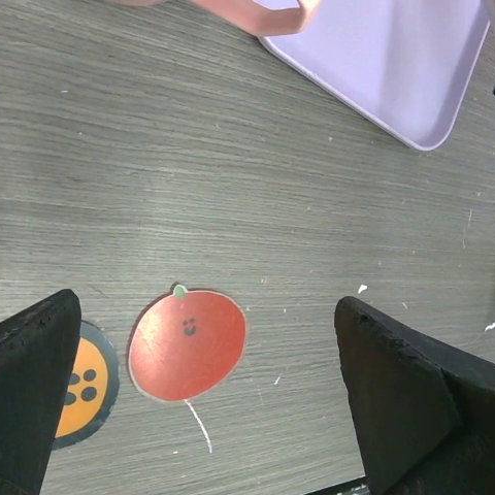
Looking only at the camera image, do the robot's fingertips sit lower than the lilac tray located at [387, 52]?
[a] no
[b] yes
b
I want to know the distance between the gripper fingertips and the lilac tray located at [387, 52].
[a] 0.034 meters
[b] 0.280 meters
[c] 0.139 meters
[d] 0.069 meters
b
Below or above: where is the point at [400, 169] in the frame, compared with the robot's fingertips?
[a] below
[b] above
b
